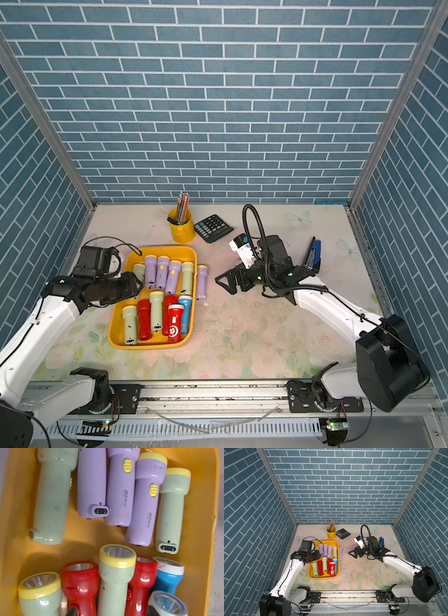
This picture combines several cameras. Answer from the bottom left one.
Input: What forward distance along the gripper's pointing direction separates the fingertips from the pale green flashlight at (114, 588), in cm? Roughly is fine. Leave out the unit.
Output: 7
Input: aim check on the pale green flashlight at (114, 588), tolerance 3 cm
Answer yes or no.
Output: No.
